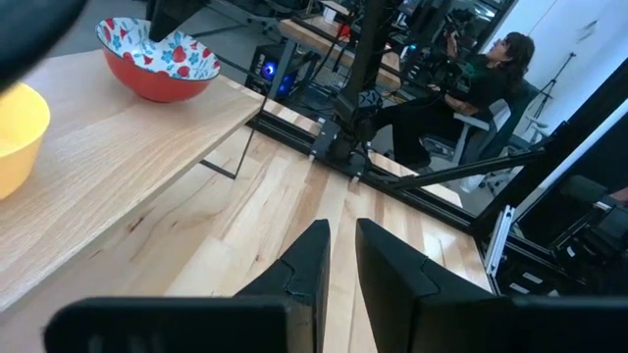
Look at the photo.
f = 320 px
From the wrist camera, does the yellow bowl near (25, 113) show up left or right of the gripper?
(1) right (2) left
(2) left
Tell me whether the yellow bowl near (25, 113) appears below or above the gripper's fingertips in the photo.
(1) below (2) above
(2) above
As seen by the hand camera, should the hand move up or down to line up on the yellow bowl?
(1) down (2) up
(2) up
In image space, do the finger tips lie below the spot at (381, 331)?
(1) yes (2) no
(2) no
